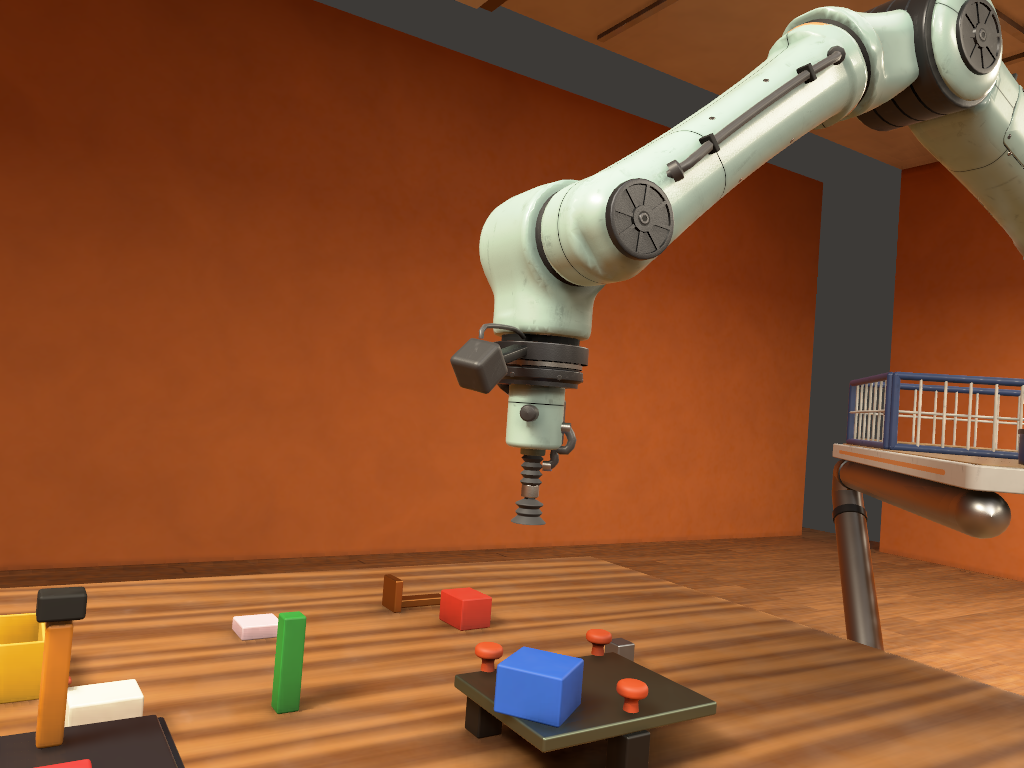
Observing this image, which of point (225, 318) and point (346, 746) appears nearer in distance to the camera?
point (346, 746)

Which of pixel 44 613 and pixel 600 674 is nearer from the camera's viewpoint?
pixel 44 613

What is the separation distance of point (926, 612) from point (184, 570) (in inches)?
163.07

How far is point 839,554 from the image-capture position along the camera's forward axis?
4.329 ft

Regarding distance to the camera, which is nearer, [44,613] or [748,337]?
[44,613]

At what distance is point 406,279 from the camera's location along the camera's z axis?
16.303ft

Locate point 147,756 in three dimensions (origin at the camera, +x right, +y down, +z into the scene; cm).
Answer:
(-18.8, 19.2, 39.5)

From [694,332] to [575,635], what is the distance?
5.76m

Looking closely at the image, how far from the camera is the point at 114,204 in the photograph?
13.294 ft

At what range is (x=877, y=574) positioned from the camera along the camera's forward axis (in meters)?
5.47

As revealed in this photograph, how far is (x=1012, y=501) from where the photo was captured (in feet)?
18.74

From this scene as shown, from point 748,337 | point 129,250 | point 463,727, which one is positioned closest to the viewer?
point 463,727

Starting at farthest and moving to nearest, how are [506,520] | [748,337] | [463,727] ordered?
1. [748,337]
2. [506,520]
3. [463,727]

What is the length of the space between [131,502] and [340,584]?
11.817 ft

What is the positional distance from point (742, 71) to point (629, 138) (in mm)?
1134

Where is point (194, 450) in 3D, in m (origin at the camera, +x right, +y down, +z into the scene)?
(-1.773, 0.371, 4.284)

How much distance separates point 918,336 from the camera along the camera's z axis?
21.025 ft

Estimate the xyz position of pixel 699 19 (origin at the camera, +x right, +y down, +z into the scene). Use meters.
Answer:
(1.079, -2.097, 4.414)

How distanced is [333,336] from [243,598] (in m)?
3.90

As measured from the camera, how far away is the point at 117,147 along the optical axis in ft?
13.31

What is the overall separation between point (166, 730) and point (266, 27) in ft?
15.71

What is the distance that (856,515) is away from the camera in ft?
4.41

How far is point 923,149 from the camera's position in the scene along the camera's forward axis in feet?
20.16
